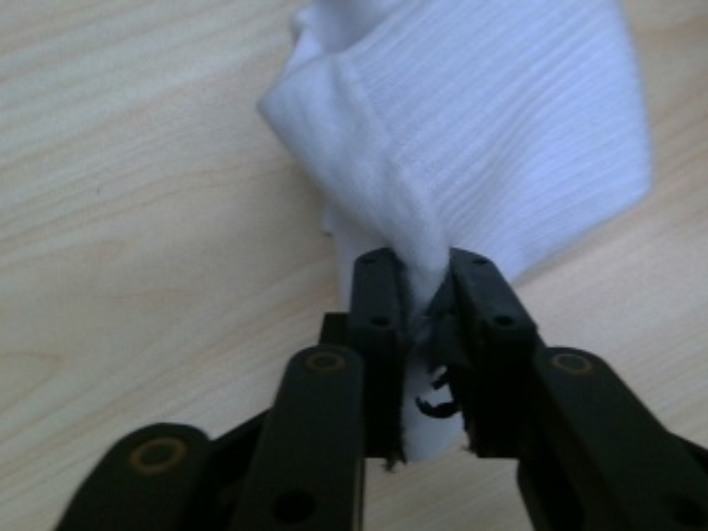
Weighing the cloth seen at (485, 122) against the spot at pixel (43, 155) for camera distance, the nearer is the cloth seen at (485, 122).
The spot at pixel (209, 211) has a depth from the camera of 14 cm.
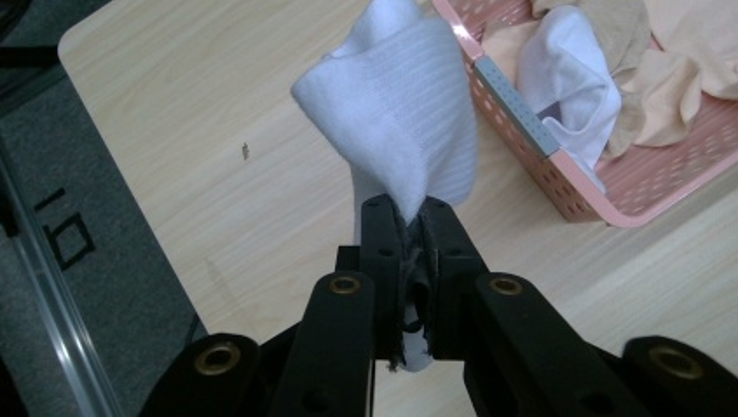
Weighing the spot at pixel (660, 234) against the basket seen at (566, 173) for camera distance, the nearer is the basket seen at (566, 173).
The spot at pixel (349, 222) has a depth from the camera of 33 cm.
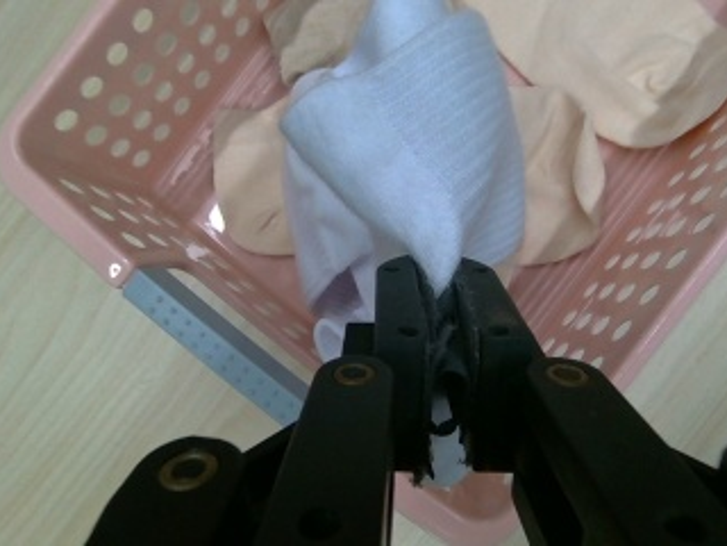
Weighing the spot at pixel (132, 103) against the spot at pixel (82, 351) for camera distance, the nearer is the spot at pixel (132, 103).
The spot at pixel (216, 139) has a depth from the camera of 24 cm.
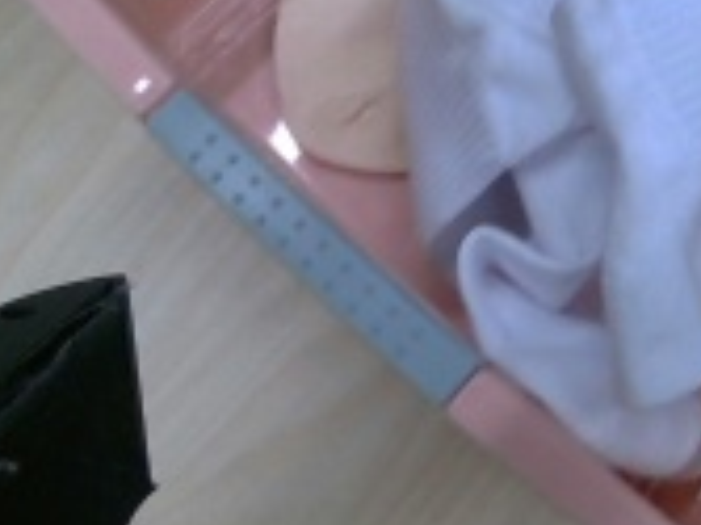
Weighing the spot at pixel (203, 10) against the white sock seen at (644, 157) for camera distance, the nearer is the white sock seen at (644, 157).
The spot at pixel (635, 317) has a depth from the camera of 17 cm.
